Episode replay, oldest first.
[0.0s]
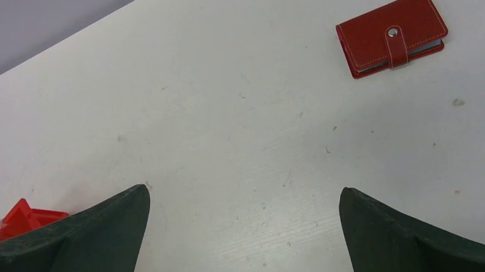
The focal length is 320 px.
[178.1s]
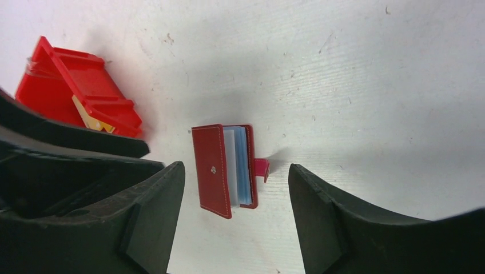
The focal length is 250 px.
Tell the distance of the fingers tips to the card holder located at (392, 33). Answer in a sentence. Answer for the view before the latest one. That's about 310mm.
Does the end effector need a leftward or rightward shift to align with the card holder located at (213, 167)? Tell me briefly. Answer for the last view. Left, that's it.
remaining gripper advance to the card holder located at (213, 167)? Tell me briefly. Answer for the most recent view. 74mm.
